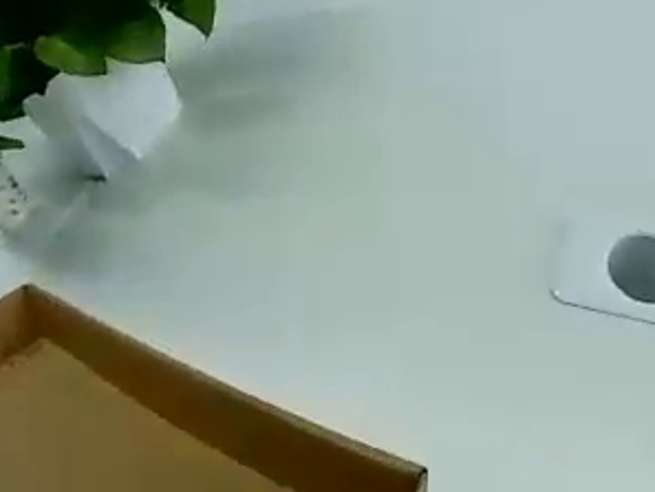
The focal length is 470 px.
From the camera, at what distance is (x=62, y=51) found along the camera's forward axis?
0.906 ft

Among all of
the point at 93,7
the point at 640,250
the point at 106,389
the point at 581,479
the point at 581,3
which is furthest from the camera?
the point at 581,3

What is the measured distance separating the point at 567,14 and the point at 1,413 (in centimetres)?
56.9

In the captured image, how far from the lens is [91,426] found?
21.8cm

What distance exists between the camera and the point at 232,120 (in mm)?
420

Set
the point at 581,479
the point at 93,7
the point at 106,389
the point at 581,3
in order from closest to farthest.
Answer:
the point at 581,479, the point at 106,389, the point at 93,7, the point at 581,3

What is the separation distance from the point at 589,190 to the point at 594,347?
0.323 feet

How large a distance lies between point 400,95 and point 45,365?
1.064ft

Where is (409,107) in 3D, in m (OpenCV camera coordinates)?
(0.059, -0.105, 0.337)

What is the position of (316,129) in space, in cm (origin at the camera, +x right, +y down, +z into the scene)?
(-1.0, -9.2, 35.8)

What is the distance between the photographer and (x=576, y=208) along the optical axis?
0.226m

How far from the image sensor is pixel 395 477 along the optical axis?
13.4 centimetres

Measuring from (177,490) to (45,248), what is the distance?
13.66 inches

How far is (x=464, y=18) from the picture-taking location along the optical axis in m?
0.415

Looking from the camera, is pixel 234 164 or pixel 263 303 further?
pixel 234 164

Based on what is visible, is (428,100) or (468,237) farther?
(428,100)

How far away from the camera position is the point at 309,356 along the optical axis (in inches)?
8.98

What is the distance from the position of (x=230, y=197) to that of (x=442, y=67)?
0.660 ft

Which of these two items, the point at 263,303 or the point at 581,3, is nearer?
the point at 263,303

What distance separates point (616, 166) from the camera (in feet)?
0.771

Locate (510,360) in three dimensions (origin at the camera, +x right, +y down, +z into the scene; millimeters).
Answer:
(80, 50, 188)

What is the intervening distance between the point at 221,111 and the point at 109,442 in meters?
0.330

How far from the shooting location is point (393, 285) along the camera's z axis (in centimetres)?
23.7
